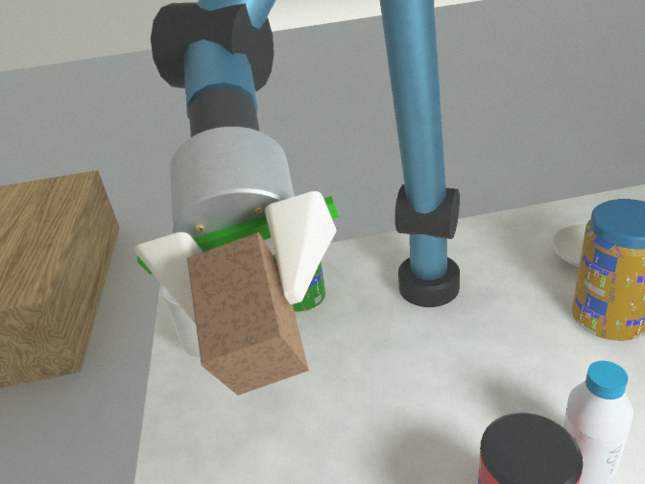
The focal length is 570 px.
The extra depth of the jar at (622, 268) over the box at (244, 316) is 31.5 cm.
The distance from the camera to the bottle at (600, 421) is 45.3 cm.
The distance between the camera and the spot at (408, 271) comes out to 73.8 cm.
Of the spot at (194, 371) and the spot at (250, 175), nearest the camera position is the spot at (250, 175).
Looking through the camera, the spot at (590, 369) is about 45.8 cm away.
